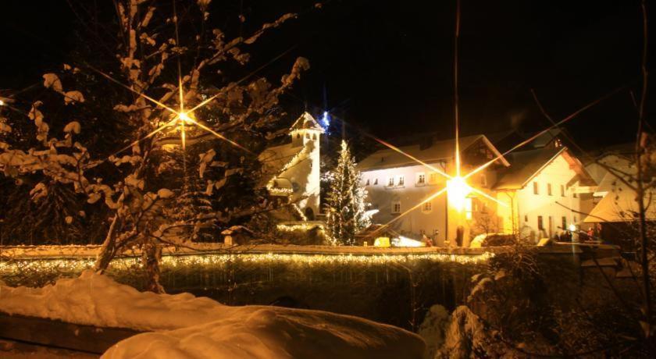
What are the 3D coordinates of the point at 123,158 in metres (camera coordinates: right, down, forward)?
(-2.62, -0.27, 6.61)

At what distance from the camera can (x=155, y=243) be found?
686cm

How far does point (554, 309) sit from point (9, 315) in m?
11.2

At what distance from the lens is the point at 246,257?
22.0 meters

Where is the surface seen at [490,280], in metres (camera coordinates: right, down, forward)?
(3.67, 2.29, 11.74)

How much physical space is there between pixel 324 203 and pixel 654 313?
128 ft

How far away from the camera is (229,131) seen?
22.1ft

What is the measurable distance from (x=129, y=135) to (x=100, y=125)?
2666 millimetres

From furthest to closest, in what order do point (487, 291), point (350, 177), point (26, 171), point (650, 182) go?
point (350, 177), point (487, 291), point (26, 171), point (650, 182)

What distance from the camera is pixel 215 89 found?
277 inches

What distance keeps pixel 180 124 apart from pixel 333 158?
49.7 metres

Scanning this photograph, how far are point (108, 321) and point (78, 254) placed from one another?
1178 centimetres

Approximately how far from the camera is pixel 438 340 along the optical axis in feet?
32.9

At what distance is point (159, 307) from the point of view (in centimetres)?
418

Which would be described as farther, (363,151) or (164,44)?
(363,151)

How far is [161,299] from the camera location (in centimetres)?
456

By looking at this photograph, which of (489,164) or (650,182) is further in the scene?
(489,164)

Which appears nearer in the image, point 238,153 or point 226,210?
point 226,210

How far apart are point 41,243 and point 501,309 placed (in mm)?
15052

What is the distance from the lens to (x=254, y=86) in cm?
598

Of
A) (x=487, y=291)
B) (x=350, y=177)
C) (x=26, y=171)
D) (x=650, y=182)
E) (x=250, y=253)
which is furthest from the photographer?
(x=350, y=177)

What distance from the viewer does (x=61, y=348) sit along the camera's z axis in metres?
4.20

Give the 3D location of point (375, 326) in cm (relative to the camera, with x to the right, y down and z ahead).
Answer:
(36, 113, 398)
